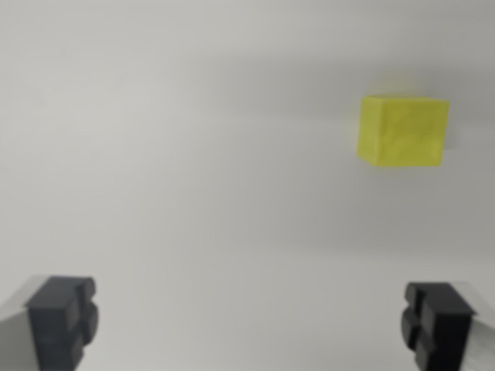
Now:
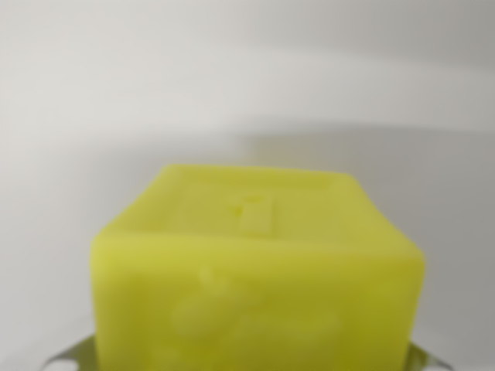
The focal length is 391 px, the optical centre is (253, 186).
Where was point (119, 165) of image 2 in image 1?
[335, 103]
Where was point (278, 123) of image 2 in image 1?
[399, 82]
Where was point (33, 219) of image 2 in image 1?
[297, 129]
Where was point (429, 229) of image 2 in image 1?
[460, 124]
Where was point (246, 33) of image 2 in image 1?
[389, 48]
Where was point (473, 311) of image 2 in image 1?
[480, 161]
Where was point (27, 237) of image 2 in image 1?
[293, 137]
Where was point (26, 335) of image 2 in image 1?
[285, 184]
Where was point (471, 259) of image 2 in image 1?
[477, 137]
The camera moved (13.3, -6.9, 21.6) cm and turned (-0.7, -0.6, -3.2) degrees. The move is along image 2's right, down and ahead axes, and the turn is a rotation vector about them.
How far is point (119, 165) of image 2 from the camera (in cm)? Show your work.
Same point in image 1: (335, 103)
Lens distortion: small
Without the rotation = (335, 103) rotated by (0.7, 0.6, 3.2) degrees = (344, 103)
Shift in x = 344 - 119 = 225 px
Pixels from centre = 344 - 253 = 91 px
Depth = (focal length * move right - pixels from centre * move ahead) / shift = (391 * 13.3 - 91 * 21.6) / 225 = (5200.3 - 1965.6) / 225 = 3234.7 / 225 = 14.4 cm
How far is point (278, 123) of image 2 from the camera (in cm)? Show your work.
Same point in image 1: (399, 82)
Lens distortion: small
Without the rotation = (399, 82) rotated by (0.7, 0.6, 3.2) degrees = (410, 85)
Shift in x = 410 - 278 = 132 px
Pixels from centre = 410 - 253 = 157 px
Depth = (focal length * move right - pixels from centre * move ahead) / shift = (391 * 13.3 - 157 * 21.6) / 132 = (5200.3 - 3391.2) / 132 = 1809.1 / 132 = 13.7 cm
